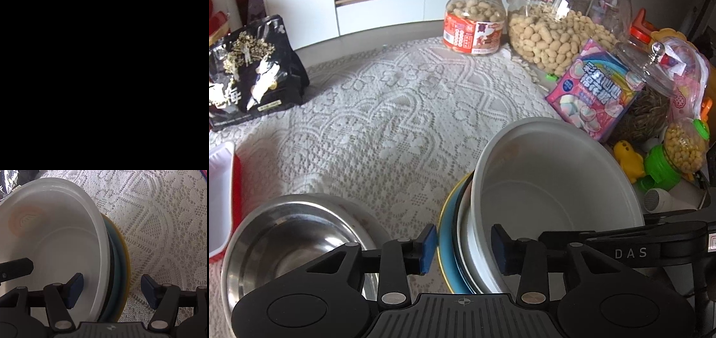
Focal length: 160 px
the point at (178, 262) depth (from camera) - 17 cm
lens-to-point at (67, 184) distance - 10 cm
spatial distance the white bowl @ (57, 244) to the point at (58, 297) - 8 cm
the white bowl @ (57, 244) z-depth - 16 cm
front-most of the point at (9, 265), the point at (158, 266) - the point at (9, 265)
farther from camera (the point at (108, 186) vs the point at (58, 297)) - the point at (108, 186)
